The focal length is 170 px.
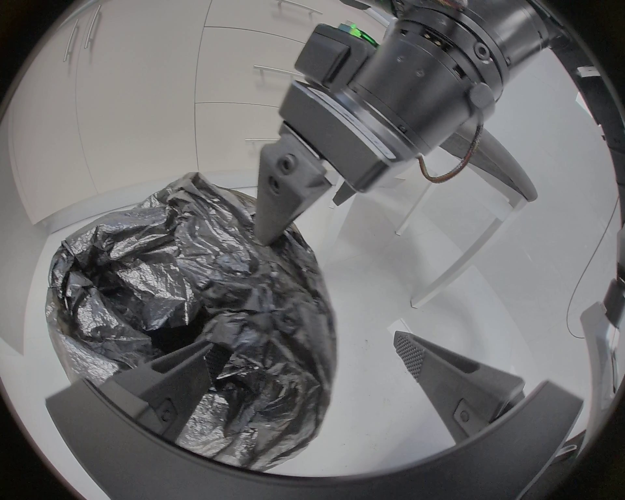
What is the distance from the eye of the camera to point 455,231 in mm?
866

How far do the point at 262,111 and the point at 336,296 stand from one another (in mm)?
604

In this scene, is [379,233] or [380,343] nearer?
[380,343]

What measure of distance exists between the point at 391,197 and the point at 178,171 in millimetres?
1153

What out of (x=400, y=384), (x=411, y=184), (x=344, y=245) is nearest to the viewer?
(x=400, y=384)

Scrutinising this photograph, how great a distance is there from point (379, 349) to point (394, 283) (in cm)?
23.8

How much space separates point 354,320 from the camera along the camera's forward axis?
0.401 meters

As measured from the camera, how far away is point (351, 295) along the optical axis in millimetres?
451

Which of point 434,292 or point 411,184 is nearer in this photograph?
point 434,292

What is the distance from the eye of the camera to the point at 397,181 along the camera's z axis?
1126mm

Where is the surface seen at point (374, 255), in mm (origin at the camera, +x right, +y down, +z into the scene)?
(225, 18, 590)

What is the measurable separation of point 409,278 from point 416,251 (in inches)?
7.79

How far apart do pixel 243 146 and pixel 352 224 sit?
506 mm

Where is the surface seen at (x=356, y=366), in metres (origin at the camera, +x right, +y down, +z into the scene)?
(0.099, 0.260, 0.323)

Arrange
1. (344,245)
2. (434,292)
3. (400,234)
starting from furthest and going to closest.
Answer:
(400,234) > (344,245) > (434,292)

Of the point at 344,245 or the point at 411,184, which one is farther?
the point at 411,184

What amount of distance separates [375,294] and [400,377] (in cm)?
24.1

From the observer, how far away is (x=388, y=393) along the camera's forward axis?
0.291 metres

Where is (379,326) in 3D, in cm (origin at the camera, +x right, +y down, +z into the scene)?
(17.7, 20.2, 40.5)

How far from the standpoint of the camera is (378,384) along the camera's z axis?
0.301 m

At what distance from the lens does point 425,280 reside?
0.575 metres

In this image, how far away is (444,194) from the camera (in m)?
0.873

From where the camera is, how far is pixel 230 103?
36.1 cm
